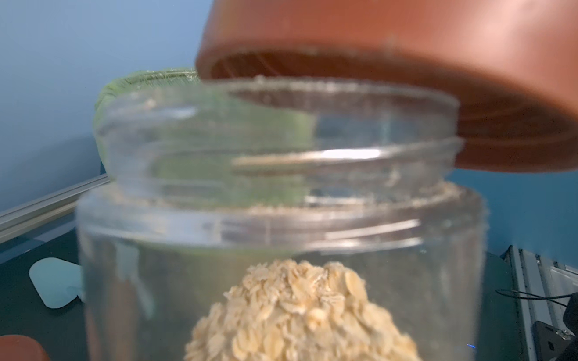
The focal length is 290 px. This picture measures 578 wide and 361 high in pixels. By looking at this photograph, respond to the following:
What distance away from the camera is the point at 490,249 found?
696 millimetres

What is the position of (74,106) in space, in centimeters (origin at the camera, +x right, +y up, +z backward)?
(-35.0, 11.3, -46.1)

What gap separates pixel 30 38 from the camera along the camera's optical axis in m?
0.384

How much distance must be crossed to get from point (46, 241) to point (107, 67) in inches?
11.39

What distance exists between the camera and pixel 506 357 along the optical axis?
0.440m

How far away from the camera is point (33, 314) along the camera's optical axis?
1.181 ft

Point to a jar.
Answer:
(277, 261)

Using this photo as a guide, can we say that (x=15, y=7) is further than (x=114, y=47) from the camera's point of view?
No

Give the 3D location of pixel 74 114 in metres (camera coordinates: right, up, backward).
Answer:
(-0.354, 0.101, -0.465)

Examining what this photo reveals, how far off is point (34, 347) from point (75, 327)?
146mm

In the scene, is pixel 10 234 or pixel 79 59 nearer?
pixel 10 234

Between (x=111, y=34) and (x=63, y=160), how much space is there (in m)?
0.212

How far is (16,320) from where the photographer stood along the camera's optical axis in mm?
348

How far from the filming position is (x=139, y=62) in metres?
0.536

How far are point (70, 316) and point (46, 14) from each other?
387 millimetres

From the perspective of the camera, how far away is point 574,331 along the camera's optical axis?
1.198 ft

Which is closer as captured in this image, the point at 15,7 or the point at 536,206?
the point at 15,7

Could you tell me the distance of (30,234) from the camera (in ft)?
1.467
